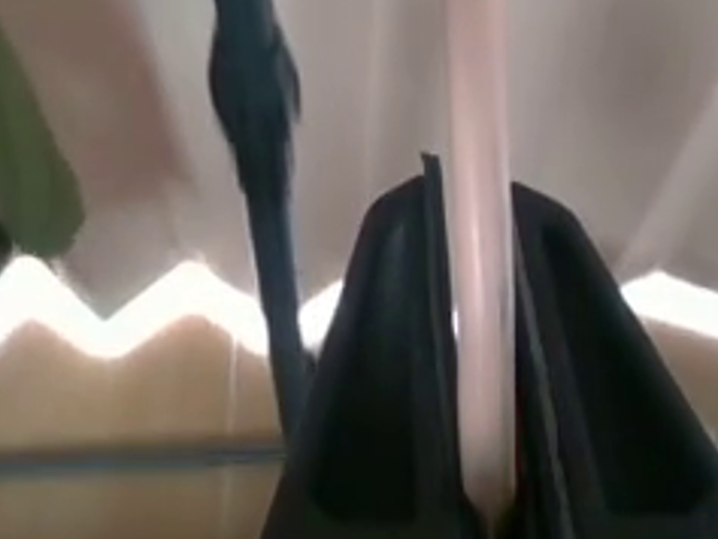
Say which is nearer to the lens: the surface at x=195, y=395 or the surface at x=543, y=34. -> The surface at x=543, y=34.
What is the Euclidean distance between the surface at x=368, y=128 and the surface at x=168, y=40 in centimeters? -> Roughly 20.3 cm.
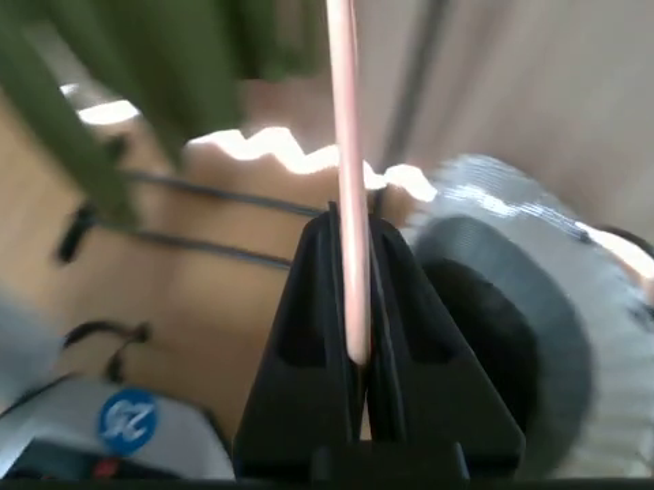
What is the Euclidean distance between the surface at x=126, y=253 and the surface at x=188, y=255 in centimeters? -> Roughly 15.0 cm.
